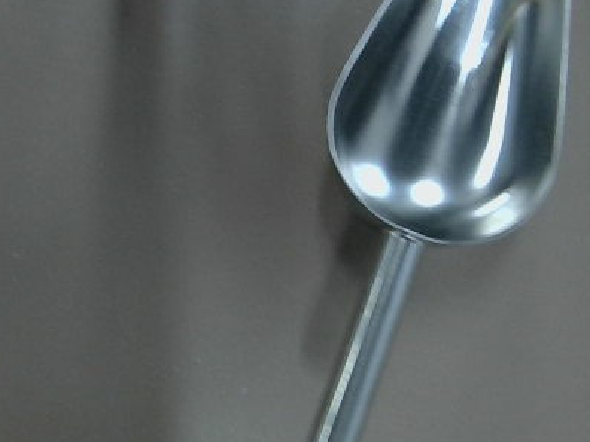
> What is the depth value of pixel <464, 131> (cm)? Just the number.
31.2
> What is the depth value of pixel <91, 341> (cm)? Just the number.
32.0
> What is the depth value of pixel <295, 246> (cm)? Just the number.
32.9
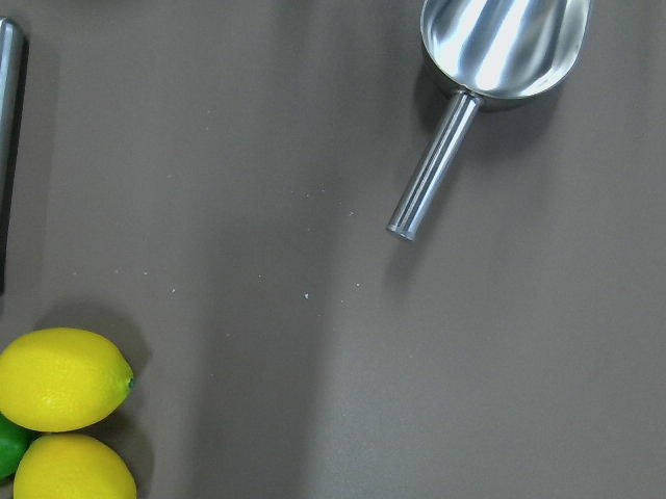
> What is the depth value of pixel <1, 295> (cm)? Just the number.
36.3
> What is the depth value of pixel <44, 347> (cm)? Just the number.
30.5
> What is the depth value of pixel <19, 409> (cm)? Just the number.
29.8
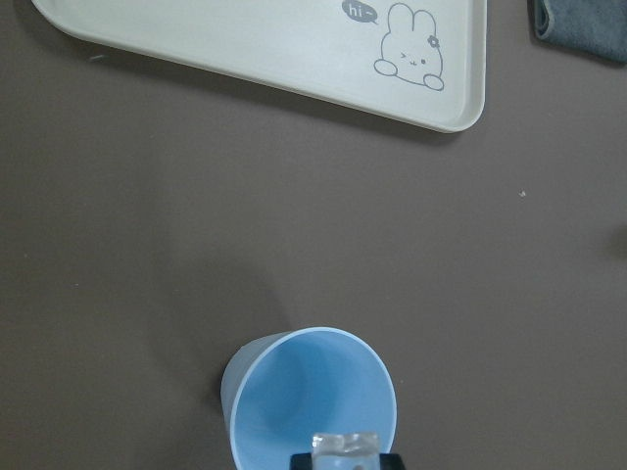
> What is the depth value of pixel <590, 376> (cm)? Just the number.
36.2
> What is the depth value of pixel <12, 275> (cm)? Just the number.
23.1
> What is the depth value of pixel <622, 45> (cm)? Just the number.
41.3
